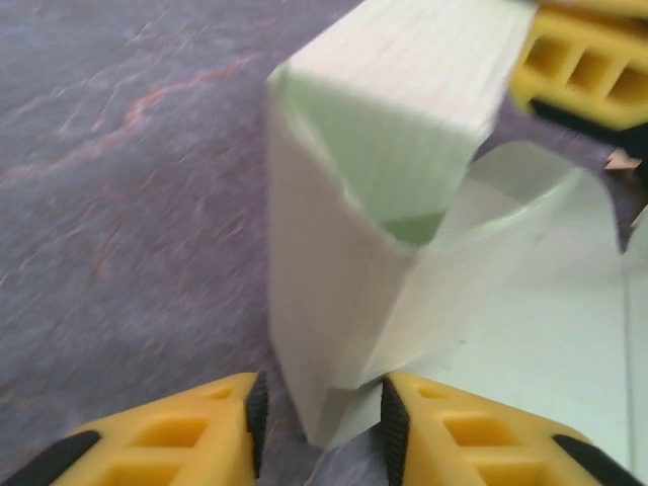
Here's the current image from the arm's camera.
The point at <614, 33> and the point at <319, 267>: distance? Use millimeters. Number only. 98
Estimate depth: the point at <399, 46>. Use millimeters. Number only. 79
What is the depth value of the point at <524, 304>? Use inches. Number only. 7.2
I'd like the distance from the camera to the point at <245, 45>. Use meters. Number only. 0.248
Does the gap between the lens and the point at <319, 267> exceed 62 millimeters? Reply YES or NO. YES
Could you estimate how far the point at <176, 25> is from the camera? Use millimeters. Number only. 242
